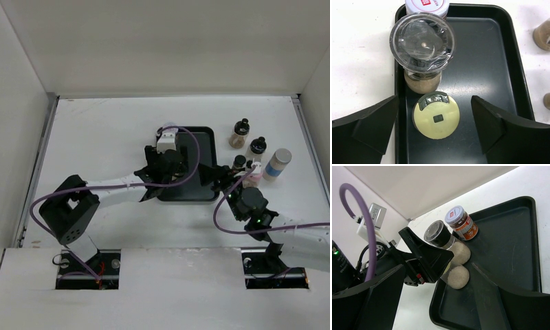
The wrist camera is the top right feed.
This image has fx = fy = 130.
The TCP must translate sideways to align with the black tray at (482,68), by 9.4 cm right.
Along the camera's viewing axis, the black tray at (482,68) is 27.0 cm out.
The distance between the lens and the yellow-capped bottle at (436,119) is 13.2 cm.
